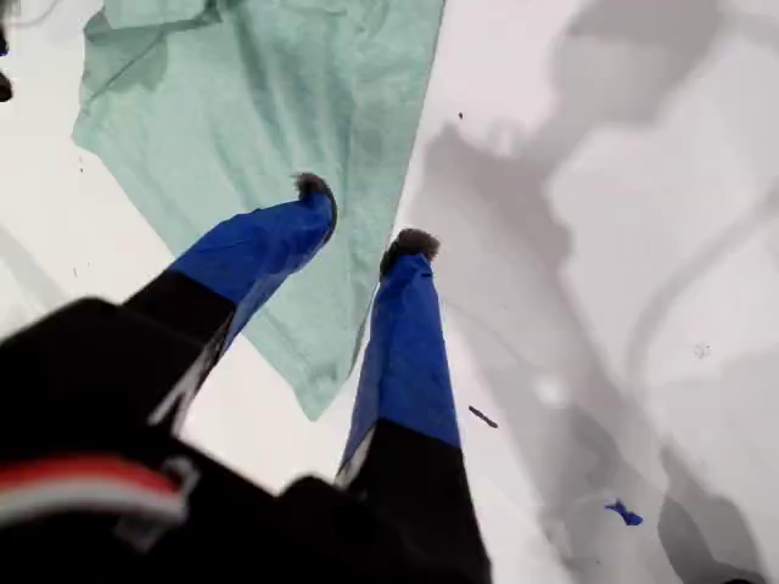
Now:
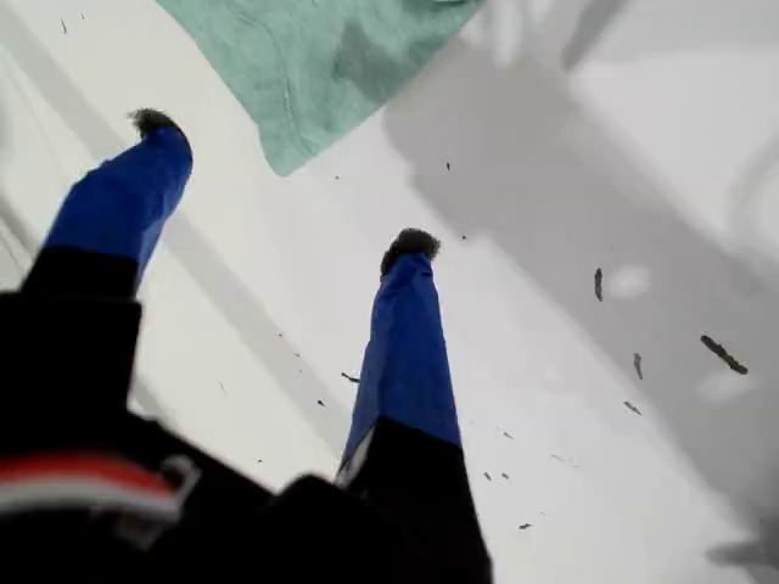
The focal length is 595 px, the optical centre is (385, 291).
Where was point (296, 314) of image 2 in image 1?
[233, 418]
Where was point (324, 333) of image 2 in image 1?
[253, 429]
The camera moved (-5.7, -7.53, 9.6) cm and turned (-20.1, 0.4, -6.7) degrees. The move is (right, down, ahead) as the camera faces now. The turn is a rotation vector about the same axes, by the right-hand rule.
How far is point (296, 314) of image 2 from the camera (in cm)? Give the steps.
Match in image 1: (233, 418)
Lens distortion: small
Corrected for the turn = (233, 418) rotated by (20.1, -0.4, 6.7) degrees = (228, 189)
Parallax in y = 189 - 314 = -125 px
Pixels from centre = 189 - 291 = -102 px
Depth = (focal length * move down - pixels from centre * move ahead) / parallax = (595 * (-7.53) - (-102) * 9.6) / (-125) = (-4480.35 - (-979.2)) / (-125) = -3501.15 / (-125) = 28.0 cm
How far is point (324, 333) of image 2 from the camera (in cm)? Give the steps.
Match in image 1: (253, 429)
Lens distortion: small
Corrected for the turn = (253, 429) rotated by (20.1, -0.4, 6.7) degrees = (248, 202)
Parallax in y = 202 - 333 = -131 px
Pixels from centre = 202 - 291 = -89 px
Depth = (focal length * move down - pixels from centre * move ahead) / parallax = (595 * (-7.53) - (-89) * 9.6) / (-131) = (-4480.35 - (-854.4)) / (-131) = -3625.95 / (-131) = 27.7 cm
